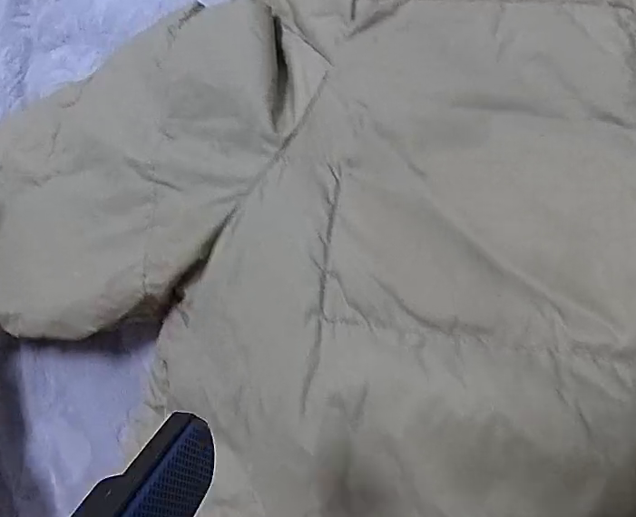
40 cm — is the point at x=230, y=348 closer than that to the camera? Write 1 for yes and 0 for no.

1

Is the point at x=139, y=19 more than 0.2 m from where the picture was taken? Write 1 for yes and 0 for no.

1

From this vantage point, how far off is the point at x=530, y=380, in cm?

15 cm

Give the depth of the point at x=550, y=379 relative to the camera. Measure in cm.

15 cm

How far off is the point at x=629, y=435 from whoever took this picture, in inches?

5 in

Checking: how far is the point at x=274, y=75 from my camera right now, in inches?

8 in

